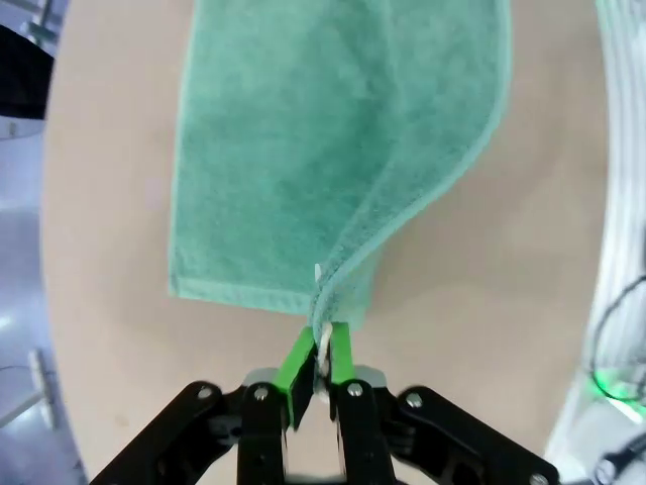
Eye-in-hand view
Input: Tell me the distance from the camera to the point at column 355, row 306. [cm]
Output: About 31.0 centimeters from the camera.
Input: Length of the straight line joining the point at column 85, row 327 and the point at column 73, row 443, in cm?
Output: Best guess: 191.4 centimeters.
Input: What's the 3D distance the point at column 453, row 302 to the point at column 208, row 318, in cm?
Output: Best guess: 22.3 centimeters.
Input: Guess how far the point at column 350, row 312 is from the lens. [cm]
Output: About 31.0 centimeters.
Input: Measure the straight-line distance from the point at column 355, row 306 to the point at column 350, row 312. [cm]
Output: approx 0.7 centimeters
Input: Tell me the distance from the camera to the point at column 208, row 318. [cm]
Output: Roughly 32.7 centimeters from the viewpoint.
Input: Find the depth of the point at column 26, row 123. [cm]
Output: Its depth is about 124.5 centimeters.
Input: How much distance separates the camera from the point at column 85, row 327, in cm?
Output: 34.6 centimeters or so.
